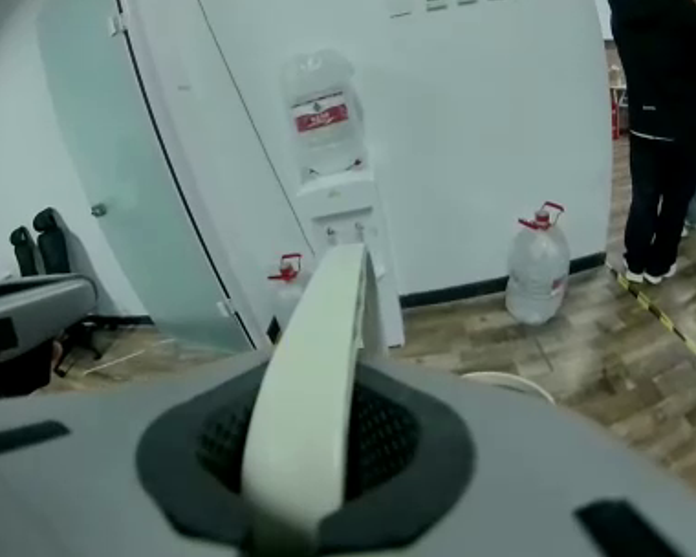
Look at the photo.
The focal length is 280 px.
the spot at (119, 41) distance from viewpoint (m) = 0.577
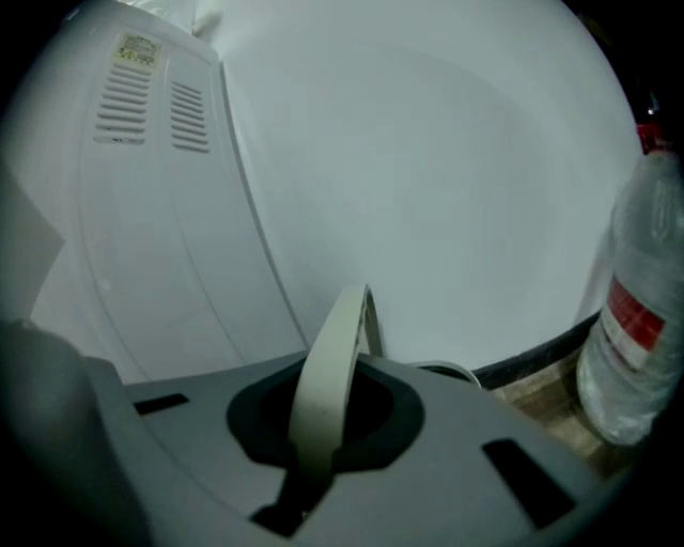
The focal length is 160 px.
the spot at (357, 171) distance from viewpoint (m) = 0.143
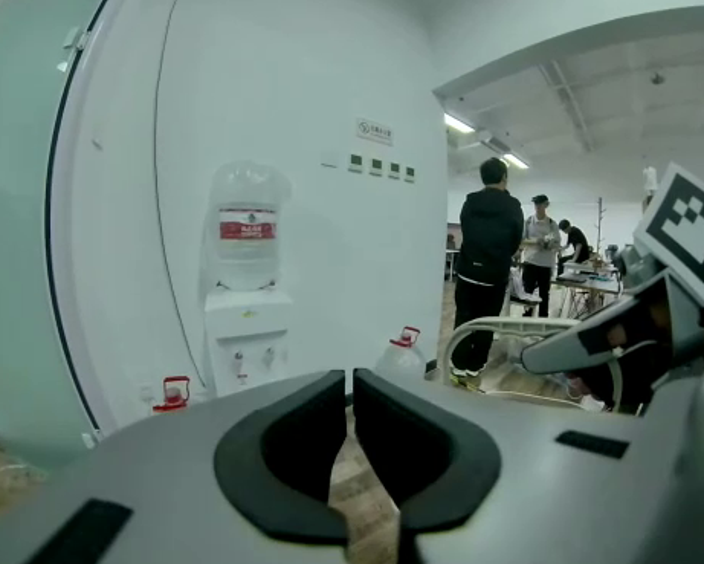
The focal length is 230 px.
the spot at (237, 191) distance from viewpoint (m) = 0.632
